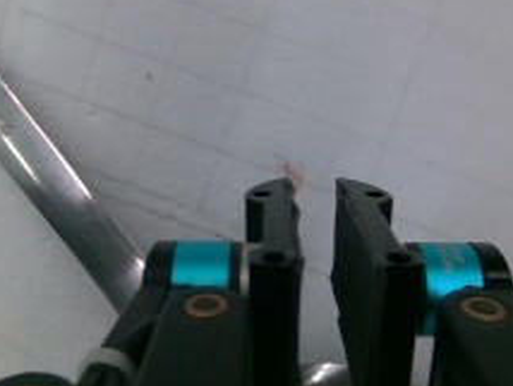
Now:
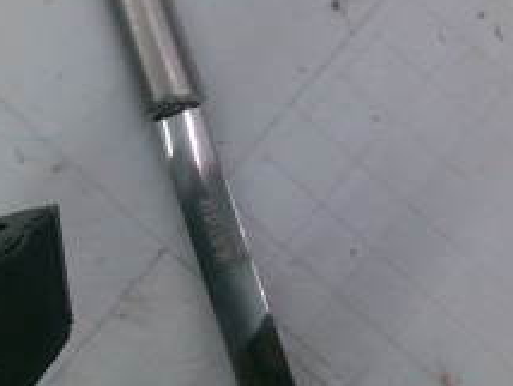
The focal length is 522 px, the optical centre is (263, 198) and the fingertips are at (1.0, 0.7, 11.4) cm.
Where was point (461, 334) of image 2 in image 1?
[288, 118]
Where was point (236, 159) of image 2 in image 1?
out of view
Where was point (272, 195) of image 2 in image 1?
[46, 49]
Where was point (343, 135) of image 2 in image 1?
out of view
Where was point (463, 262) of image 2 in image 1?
[267, 41]
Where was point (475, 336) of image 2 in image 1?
[304, 115]
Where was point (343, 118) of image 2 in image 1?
out of view
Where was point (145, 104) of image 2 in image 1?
out of view
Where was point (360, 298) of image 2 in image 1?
[174, 120]
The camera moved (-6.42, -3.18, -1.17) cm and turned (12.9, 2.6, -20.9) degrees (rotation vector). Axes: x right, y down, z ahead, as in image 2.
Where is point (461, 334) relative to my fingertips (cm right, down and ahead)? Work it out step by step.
Match in image 1: (288, 118)
Lens distortion: small
Corrected for the turn = (288, 118) rotated by (-12.9, -2.6, 20.9) degrees = (270, 243)
Parallax in x = 270 - 461 = -191 px
Pixels from centre = 270 - 263 = 7 px
Depth = (focal length * move right - pixels from centre * move ahead) / parallax = (522 * (-6.42) - 7 * (-1.17)) / (-191) = (-3351.24 - (-8.19)) / (-191) = -3343.05 / (-191) = 17.5 cm
Right of the camera = (x - centre x) * depth / focal length = (461 - 263) * 17.5 / 522 = 6.6 cm
Down from the camera = (y - centre y) * depth / focal length = (334 - 198) * 17.5 / 522 = 4.6 cm
From the fingertips = (right, down, depth) - fingertips = (6.6, 4.6, 17.5) - (1.0, 0.7, 11.4) = (5.6, 3.9, 6.1) cm
Between the fingers? no
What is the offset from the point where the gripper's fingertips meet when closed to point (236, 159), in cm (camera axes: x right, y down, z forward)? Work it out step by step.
Match in image 1: out of view, so can't triangulate
Depth by eye: about 18.3 cm
Right of the camera = (x - centre x) * depth / focal length = (236 - 263) * 18.3 / 522 = -0.9 cm
Down from the camera = (y - centre y) * depth / focal length = (159 - 198) * 18.3 / 522 = -1.4 cm
From the fingertips = (right, down, depth) - fingertips = (-0.9, -1.4, 18.3) - (1.0, 0.7, 11.4) = (-1.9, -2.1, 6.9) cm
Between the fingers? no
